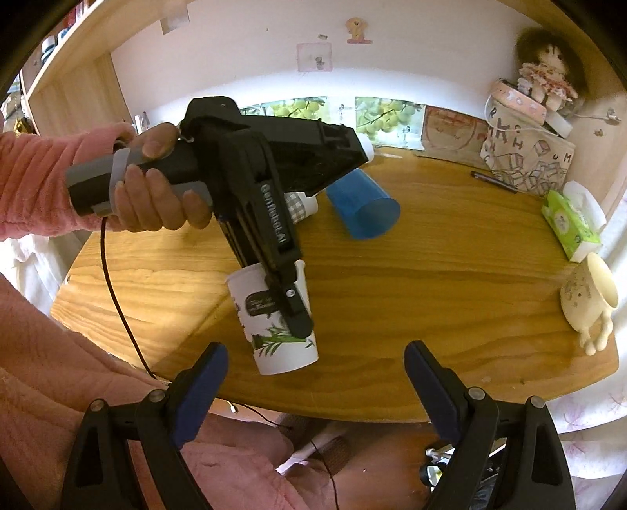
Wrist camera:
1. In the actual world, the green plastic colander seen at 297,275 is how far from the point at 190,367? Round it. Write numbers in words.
Not found
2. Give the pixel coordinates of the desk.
431,294
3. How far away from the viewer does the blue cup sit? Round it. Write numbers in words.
Twenty-six centimetres
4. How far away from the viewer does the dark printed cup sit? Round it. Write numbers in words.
Dark printed cup not found
